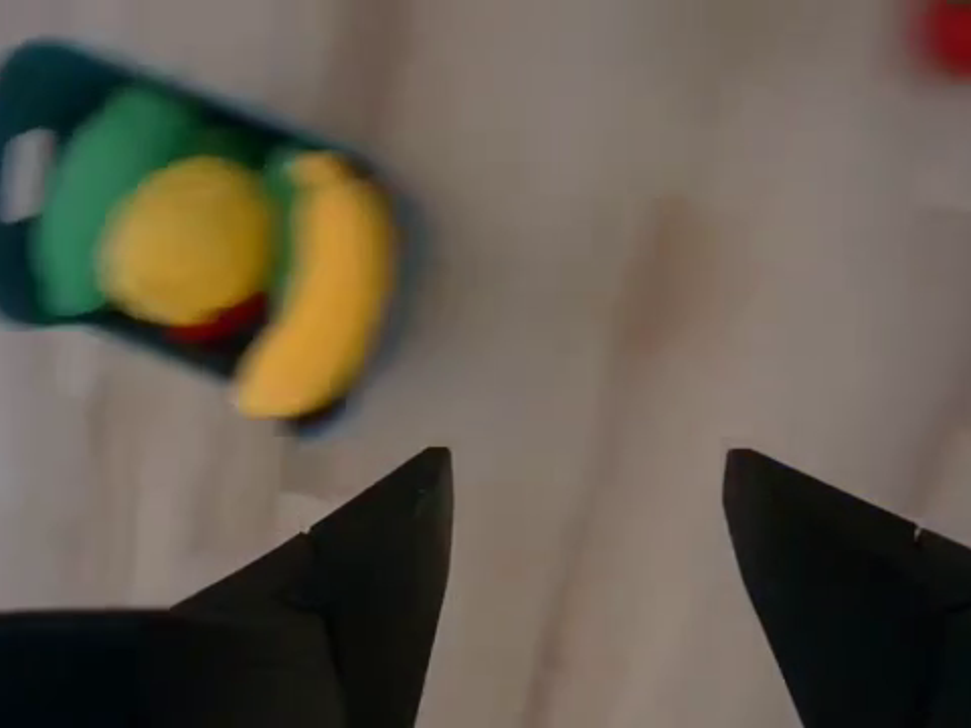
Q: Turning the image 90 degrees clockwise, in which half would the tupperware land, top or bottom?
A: top
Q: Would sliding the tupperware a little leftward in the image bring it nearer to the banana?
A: no
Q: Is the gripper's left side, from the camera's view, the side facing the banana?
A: yes
